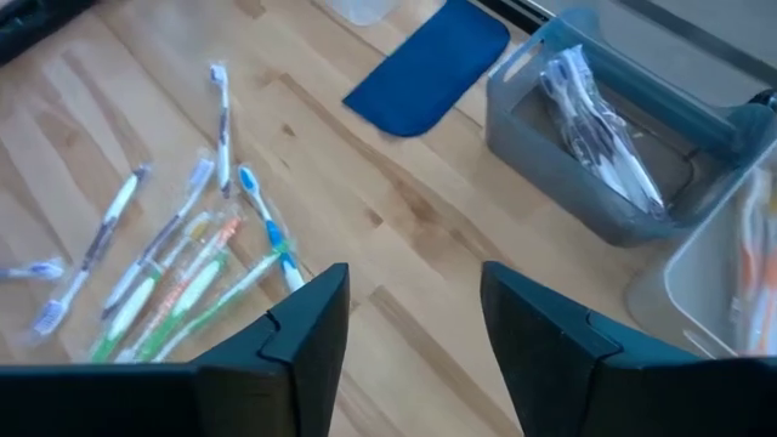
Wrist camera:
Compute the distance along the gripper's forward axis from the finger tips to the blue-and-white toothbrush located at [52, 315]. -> roughly 0.227 meters
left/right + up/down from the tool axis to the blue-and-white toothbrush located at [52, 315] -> left by 0.336 meters, down by 0.170 meters
